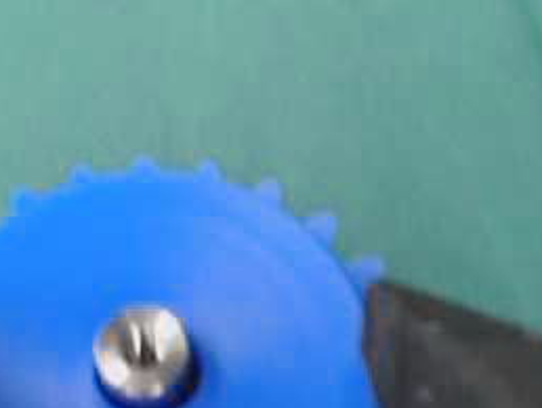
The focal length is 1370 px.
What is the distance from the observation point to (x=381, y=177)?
0.241m

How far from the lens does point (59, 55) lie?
0.818 ft

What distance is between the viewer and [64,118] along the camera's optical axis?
0.243 metres

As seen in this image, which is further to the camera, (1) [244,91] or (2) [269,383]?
(1) [244,91]

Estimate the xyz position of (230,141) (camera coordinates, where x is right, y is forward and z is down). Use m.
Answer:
(-0.007, 0.242, -0.011)

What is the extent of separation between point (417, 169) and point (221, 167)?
34mm

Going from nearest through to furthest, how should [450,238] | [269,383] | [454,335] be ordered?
[454,335] → [269,383] → [450,238]

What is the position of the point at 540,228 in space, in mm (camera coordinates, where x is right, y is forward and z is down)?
(45, 237, 4)

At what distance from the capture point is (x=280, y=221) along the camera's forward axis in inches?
7.23

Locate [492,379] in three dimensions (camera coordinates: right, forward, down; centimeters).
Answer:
(1.9, 12.0, 1.5)

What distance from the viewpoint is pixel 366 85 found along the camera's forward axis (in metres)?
0.250

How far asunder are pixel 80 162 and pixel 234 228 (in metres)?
0.064

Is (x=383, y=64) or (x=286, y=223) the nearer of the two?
(x=286, y=223)

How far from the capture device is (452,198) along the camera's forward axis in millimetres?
239

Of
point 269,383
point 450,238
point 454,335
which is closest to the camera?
point 454,335

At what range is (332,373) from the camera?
173 mm

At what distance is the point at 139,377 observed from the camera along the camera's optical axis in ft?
0.547

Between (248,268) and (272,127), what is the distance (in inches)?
2.68

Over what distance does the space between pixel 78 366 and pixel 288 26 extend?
10.3cm

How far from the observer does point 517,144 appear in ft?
0.805

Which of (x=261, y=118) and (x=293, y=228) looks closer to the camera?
(x=293, y=228)
